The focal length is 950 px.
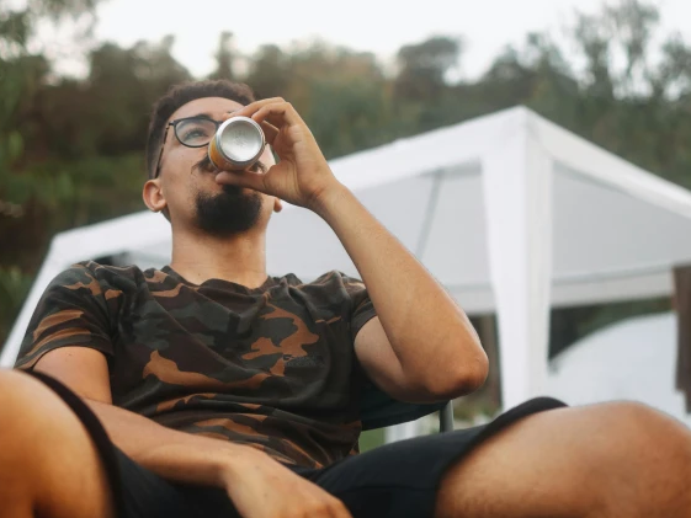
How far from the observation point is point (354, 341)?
1.49 metres

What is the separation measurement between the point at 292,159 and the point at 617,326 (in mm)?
5200

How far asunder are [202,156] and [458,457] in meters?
0.85

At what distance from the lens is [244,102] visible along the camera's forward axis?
178 cm

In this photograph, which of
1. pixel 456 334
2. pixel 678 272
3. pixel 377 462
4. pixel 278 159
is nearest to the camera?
pixel 377 462

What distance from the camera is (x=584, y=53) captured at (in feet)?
55.7

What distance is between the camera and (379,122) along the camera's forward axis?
17181 mm

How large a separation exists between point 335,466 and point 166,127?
2.93 ft

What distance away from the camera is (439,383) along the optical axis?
1.25 m

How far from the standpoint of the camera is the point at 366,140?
16512 millimetres

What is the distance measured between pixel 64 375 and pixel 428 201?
333 centimetres

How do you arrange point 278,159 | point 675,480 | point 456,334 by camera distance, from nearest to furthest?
point 675,480 → point 456,334 → point 278,159

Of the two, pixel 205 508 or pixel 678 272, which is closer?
pixel 205 508

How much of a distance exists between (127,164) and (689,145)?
9612 millimetres

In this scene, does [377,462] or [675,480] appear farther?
[377,462]

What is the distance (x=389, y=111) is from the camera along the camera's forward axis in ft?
58.3

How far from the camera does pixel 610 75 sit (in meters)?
16.9

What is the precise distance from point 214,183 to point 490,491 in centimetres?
84

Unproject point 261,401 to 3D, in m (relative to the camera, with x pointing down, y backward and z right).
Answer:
(0.20, -1.32, -0.12)

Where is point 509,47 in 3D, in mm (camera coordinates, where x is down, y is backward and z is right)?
(-4337, -19554, 3350)

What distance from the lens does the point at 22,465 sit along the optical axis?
78 centimetres

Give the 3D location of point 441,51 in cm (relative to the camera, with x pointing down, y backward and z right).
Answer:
(-494, -2261, 228)

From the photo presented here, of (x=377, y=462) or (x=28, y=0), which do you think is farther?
(x=28, y=0)
